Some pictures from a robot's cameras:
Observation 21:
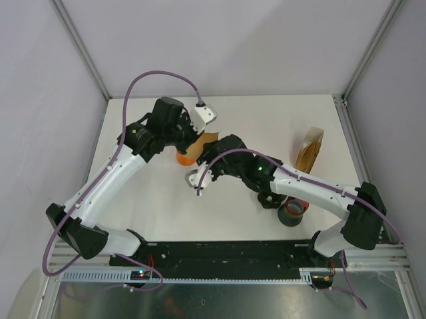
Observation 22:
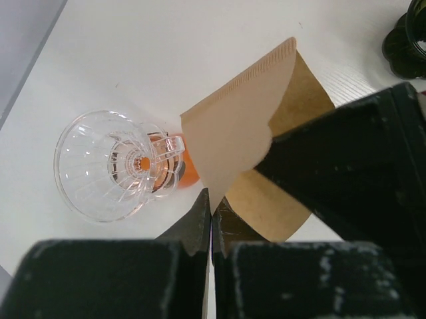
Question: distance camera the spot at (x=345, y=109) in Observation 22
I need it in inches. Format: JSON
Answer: {"answer_in": 4.4}

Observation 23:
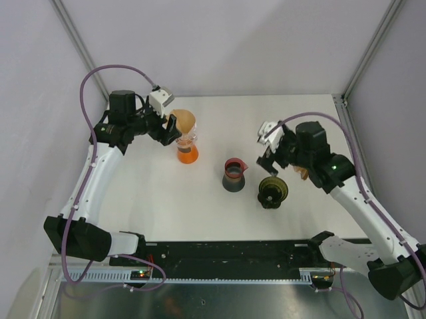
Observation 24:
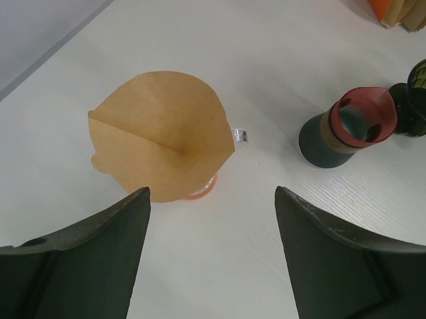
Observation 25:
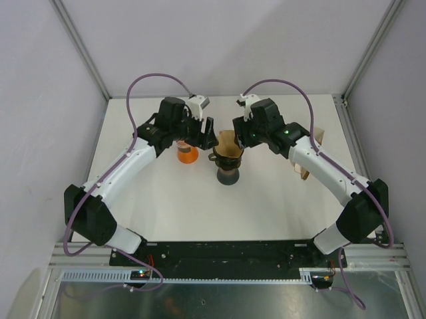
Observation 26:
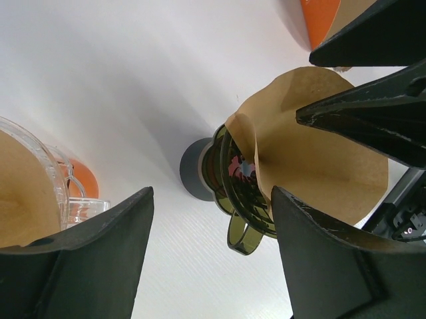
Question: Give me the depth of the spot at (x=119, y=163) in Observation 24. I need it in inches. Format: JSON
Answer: {"answer_in": 8.3}

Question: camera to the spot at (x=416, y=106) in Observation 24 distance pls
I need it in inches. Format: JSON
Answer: {"answer_in": 14.4}

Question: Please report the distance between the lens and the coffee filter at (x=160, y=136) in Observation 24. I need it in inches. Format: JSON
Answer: {"answer_in": 10.3}

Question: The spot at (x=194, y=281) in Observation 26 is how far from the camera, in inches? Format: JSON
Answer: {"answer_in": 14.2}

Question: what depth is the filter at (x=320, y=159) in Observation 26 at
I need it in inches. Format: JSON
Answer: {"answer_in": 7.6}

